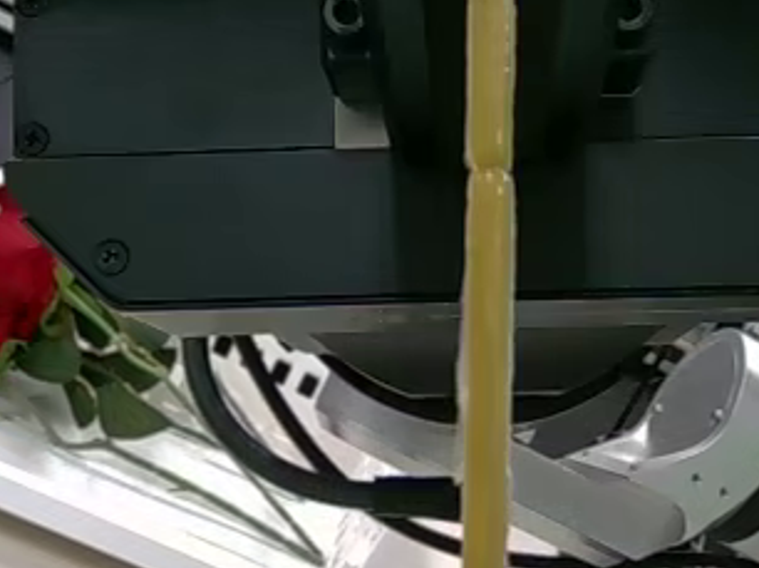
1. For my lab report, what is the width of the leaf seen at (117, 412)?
I'd put it at 0.030 m.
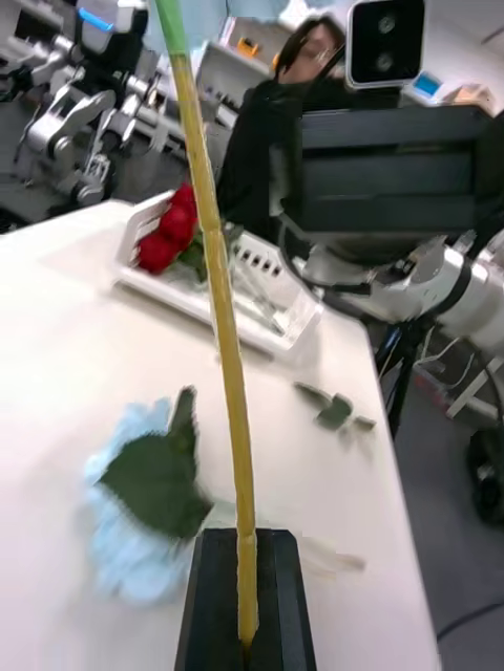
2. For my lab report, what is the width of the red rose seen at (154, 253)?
I'd put it at 0.066 m.
